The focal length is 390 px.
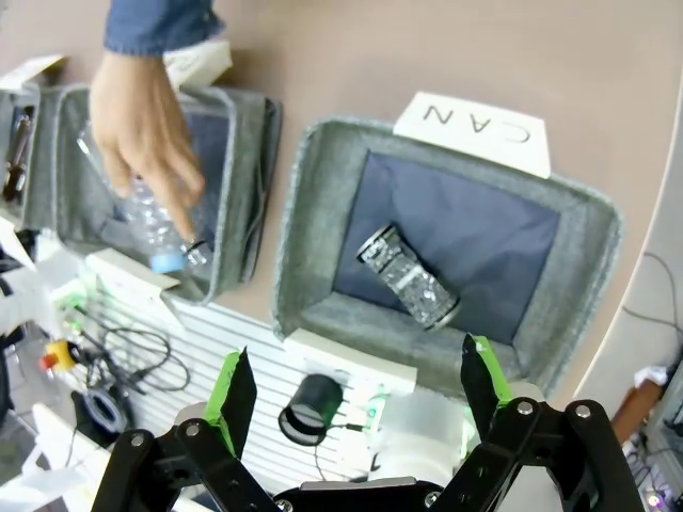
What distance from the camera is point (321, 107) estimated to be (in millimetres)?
364

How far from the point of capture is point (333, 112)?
14.25 inches

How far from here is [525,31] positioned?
0.291 metres

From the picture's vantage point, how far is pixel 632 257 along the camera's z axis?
311mm

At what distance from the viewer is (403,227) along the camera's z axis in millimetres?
376

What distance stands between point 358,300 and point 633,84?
1.227 ft

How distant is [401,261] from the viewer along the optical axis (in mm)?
367

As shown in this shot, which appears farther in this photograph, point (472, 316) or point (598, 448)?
point (472, 316)

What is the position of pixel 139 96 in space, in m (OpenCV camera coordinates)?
(-0.143, -0.125, 0.244)

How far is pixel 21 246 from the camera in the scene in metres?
0.457

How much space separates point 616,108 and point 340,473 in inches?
25.40

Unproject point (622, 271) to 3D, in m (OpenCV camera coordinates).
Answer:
(0.293, 0.005, 0.319)

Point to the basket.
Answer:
(310, 203)

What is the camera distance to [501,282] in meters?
0.364

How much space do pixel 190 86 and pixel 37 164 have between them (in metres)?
0.274

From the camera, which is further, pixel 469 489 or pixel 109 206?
pixel 109 206

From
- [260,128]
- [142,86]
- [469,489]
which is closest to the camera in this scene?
[469,489]

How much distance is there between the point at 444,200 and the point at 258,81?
0.738 ft
